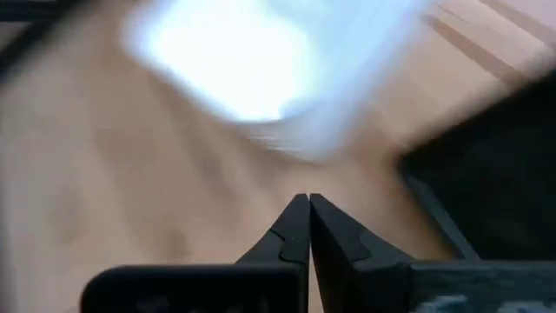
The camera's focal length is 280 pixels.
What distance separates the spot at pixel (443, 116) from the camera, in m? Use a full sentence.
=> The estimated depth of the spot at pixel (443, 116) from the camera is 0.228 metres.
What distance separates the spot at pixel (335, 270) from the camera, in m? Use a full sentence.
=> The estimated depth of the spot at pixel (335, 270) from the camera is 0.069 metres.
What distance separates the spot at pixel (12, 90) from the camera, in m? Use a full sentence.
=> The estimated depth of the spot at pixel (12, 90) from the camera is 0.436 metres.
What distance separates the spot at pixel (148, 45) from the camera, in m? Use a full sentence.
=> The estimated depth of the spot at pixel (148, 45) from the camera is 0.358 metres.
